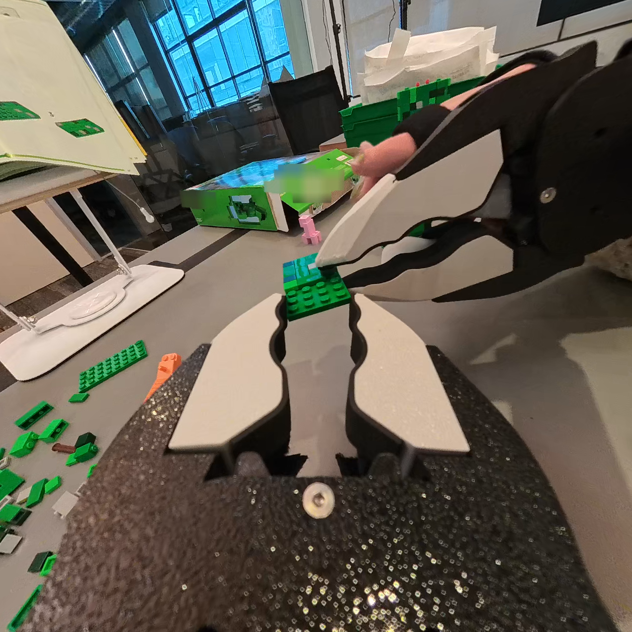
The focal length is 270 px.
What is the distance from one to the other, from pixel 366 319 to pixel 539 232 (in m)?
0.09

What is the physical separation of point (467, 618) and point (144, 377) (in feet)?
0.93

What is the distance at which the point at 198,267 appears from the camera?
1.405 ft

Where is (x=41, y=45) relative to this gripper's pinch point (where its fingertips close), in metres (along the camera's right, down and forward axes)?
(-0.314, -0.300, 0.158)

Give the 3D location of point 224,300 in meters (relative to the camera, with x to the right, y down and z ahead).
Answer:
(-0.113, -0.019, 0.330)

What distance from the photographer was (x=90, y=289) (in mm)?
462

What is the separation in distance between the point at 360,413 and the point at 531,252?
0.12 metres

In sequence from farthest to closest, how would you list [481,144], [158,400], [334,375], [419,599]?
1. [334,375]
2. [481,144]
3. [158,400]
4. [419,599]

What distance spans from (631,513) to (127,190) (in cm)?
408.8

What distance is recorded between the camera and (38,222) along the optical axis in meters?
1.11

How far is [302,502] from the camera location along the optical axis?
0.162 feet

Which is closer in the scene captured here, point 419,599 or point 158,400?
point 419,599

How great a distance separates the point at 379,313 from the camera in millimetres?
111

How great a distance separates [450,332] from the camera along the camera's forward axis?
8.34 inches

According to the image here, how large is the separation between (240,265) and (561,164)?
0.36 metres

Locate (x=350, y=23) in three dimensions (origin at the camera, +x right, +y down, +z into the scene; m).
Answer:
(0.415, -3.559, 3.227)

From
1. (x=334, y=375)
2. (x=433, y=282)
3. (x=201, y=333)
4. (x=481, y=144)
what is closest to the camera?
(x=481, y=144)

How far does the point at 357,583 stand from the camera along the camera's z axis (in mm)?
40

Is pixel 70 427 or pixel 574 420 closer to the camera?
pixel 574 420

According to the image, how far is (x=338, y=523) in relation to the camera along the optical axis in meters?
0.05

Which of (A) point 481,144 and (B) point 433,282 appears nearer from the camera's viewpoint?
(A) point 481,144

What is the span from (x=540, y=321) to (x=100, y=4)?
6.70m

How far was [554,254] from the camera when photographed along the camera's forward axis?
5.07 inches

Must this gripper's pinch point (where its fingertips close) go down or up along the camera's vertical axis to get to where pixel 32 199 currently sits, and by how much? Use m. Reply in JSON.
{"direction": "up", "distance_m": 0.124}

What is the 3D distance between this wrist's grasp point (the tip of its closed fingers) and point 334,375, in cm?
8.3

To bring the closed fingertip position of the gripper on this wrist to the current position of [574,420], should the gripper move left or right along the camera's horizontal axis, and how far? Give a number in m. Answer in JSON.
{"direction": "right", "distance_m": 0.141}

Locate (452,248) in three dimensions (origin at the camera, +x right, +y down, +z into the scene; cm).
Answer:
(6.7, -3.3, 12.9)
